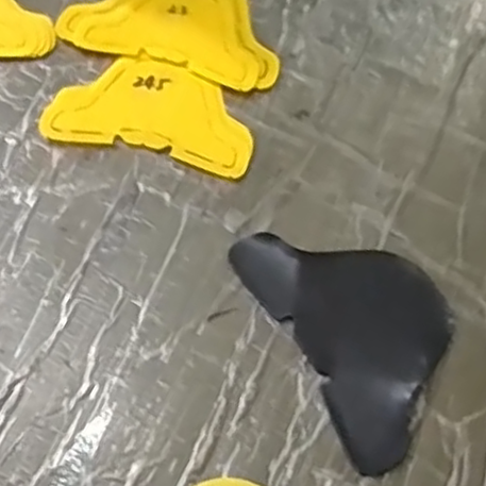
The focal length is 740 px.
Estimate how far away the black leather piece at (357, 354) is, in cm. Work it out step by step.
Endpoints: (251, 234), (395, 467)
Real size ≈ 15.1 cm
Size in the image = √((395 - 251)² + (467 - 234)²) = 274 px
Distance from the camera = focal length × real size / size in the image = 740 × 15.1 / 274 = 40.8 cm
